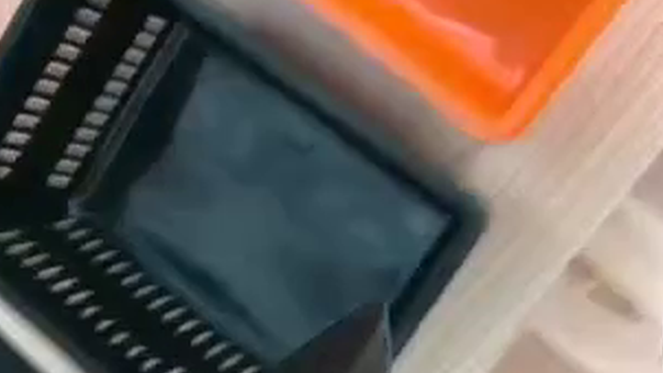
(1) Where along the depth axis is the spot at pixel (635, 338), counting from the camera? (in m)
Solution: Around 0.362 m.
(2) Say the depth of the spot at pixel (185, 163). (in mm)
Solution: Around 291 mm.
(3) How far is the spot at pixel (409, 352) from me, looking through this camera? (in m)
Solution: Around 0.258 m.
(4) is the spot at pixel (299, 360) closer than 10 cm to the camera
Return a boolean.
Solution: True
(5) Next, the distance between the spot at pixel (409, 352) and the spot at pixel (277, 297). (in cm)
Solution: Around 5.5 cm.
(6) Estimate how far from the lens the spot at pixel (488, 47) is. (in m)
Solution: Around 0.246 m.
